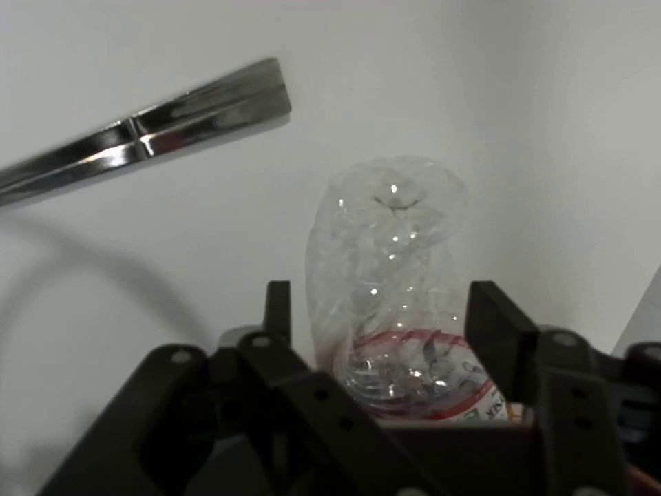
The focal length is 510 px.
Q1. the depth at the metal utensil at pixel (x=122, y=147)?
A1. 166 mm

Q2. How much more depth does point (x=213, y=293) have than point (x=119, y=200)?
A2. 34 mm

Q3. How far does point (x=222, y=232) sit from the metal utensil at pixel (x=122, y=147)?
A3. 51 mm

Q4. what is distance of point (x=222, y=232) to the camera
A4. 199 mm

Q5. How far off is point (x=373, y=355) from whoever took this picture?
A5. 253 mm

Q6. what's the gap in depth from point (x=75, y=149) to point (x=290, y=167)
A6. 42 mm

Q7. is point (x=27, y=311) further away than 100 mm from cam
A7. Yes

